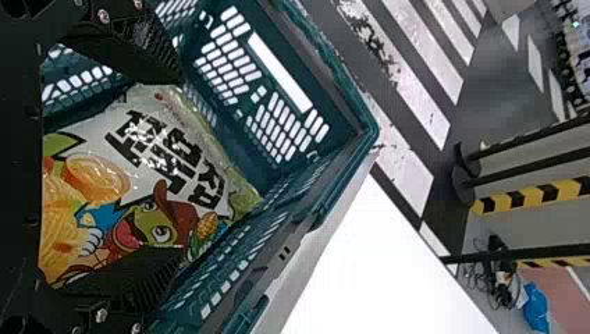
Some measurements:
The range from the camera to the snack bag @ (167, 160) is 0.26 m.
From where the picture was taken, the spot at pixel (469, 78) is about 3.31 m away.
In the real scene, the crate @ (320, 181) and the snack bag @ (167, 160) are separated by 0.13 m, point to point.
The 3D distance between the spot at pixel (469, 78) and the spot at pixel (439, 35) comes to 0.60 m.
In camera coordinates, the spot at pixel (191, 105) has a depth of 0.30 m.
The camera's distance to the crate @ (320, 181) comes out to 0.24 m.
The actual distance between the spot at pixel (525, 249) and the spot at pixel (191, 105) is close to 1.73 m.
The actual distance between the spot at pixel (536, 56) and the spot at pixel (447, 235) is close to 6.68 m.
